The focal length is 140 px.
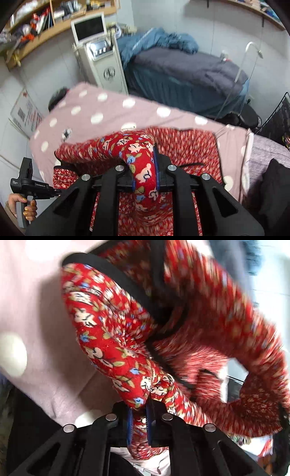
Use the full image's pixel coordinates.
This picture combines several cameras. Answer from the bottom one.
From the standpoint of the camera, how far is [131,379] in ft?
0.29

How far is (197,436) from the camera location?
2.51 inches

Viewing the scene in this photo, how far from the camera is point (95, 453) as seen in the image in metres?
0.05

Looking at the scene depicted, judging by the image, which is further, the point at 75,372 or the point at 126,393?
the point at 75,372

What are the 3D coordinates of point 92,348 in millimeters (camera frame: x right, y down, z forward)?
(-32, -6, 82)

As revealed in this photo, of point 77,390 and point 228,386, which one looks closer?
point 77,390

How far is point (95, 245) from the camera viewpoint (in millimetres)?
177

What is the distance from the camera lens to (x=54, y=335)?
182 mm

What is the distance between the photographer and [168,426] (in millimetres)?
69

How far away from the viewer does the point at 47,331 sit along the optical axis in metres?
0.17

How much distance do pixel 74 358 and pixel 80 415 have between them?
12.2cm

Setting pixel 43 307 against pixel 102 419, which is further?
pixel 43 307

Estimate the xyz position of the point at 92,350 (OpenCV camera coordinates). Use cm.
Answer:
(-3.2, -0.4, 8.2)

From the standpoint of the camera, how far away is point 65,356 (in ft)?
0.67

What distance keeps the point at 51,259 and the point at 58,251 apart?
0.02 metres

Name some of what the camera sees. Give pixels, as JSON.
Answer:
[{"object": "pink polka-dot sheet", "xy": [16, 281]}, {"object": "red floral garment", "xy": [104, 328]}]

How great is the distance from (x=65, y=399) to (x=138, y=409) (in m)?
0.19

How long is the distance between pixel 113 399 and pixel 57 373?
13.7 centimetres
